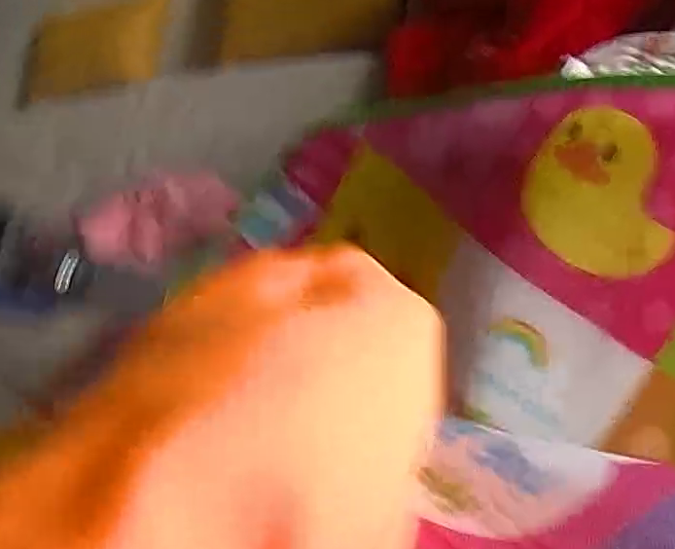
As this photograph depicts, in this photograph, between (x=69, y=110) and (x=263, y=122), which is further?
(x=69, y=110)

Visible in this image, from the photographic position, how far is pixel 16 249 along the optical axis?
183 mm

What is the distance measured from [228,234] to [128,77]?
869 millimetres

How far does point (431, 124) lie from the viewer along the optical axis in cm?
64.9

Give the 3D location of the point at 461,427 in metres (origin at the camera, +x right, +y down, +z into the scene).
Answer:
(0.060, 0.074, 0.346)

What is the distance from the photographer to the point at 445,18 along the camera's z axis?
1.127 meters

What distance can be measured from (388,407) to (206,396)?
0.058 m

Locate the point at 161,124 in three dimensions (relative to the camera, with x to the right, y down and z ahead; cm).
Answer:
(-35.1, -30.9, 141.2)

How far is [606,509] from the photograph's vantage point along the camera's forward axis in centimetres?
26.9

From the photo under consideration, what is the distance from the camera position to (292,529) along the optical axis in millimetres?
179

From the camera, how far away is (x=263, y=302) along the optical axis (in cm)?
24.6

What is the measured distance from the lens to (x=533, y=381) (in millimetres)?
541

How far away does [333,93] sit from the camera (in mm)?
1268

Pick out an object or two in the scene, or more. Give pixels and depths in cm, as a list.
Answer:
- fleece [216, 467]: 18.2 cm

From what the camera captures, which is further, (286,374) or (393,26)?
(393,26)

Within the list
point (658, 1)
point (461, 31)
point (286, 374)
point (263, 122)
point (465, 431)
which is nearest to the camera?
point (286, 374)

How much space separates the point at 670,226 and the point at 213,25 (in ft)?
4.212
